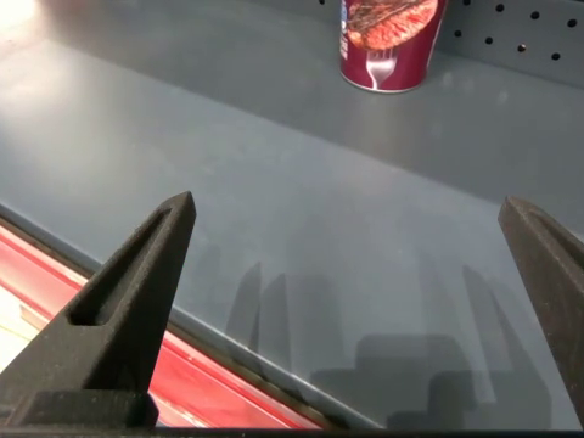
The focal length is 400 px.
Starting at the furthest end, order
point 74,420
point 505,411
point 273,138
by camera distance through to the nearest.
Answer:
point 273,138 > point 505,411 > point 74,420

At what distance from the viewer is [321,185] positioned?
0.784ft

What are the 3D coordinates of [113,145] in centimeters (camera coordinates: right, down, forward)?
(-11.1, -4.6, 25.8)

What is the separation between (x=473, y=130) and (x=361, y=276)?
0.146 metres

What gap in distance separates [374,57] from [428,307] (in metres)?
0.177

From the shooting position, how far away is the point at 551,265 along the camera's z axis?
91 millimetres

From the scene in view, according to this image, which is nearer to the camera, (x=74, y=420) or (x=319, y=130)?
(x=74, y=420)

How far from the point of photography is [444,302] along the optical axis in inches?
7.42

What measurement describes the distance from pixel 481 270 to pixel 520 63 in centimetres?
20.8

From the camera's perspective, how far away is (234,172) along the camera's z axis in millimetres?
244

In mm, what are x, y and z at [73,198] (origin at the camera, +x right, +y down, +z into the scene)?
(-122, -11, 232)

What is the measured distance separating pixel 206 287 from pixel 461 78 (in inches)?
10.08

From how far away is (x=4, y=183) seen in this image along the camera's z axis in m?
0.242

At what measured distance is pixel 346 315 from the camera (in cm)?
18.6

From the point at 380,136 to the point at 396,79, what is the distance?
0.171 feet

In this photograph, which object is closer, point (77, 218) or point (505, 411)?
point (505, 411)

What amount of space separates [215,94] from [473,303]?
221 millimetres

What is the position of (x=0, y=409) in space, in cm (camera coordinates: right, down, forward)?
(-4.5, 2.9, 6.5)

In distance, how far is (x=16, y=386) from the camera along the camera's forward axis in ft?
0.220

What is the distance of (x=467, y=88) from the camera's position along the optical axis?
30.1cm

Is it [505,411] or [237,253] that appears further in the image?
[237,253]

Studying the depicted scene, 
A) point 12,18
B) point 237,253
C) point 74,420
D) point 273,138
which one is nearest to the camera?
point 74,420

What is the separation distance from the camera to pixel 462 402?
16.0 centimetres
